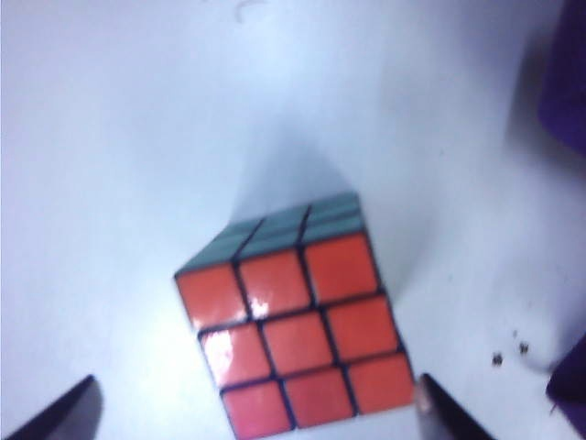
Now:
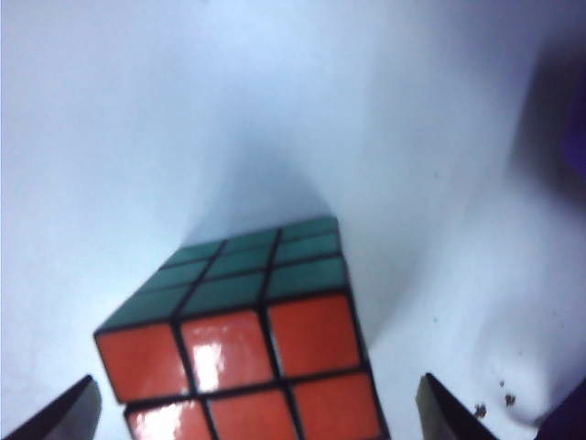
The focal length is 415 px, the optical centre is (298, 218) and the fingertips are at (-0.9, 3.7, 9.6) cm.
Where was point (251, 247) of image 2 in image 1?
[287, 218]
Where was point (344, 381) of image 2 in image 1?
[366, 304]
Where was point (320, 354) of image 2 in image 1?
[346, 282]
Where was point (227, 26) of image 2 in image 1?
[262, 41]
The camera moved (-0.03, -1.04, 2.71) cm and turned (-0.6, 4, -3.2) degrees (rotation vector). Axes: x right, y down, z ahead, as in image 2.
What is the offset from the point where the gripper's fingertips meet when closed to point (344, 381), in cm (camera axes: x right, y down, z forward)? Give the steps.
In image 1: (366, 304)
Lens distortion: small
Corrected for the turn = (366, 304) rotated by (0.6, -4, 3.2) degrees = (332, 302)
Shift in y = 302 - 381 = -79 px
Pixels from centre = 302 - 218 = 84 px
Depth = (focal length * move down - pixels from centre * move ahead) / shift = (415 * (-1.04) - 84 * 2.71) / (-79) = (-431.6 - 227.64) / (-79) = -659.24 / (-79) = 8.3 cm
Right of the camera = (x - centre x) * depth / focal length = (344 - 298) * 8.3 / 415 = 0.9 cm
Down from the camera = (y - centre y) * depth / focal length = (381 - 218) * 8.3 / 415 = 3.3 cm
From the fingertips = (right, down, depth) - fingertips = (0.9, 3.3, 8.3) - (-0.9, 3.7, 9.6) = (1.8, -0.4, -1.3) cm
Would the fingertips close on that exact spot? maybe
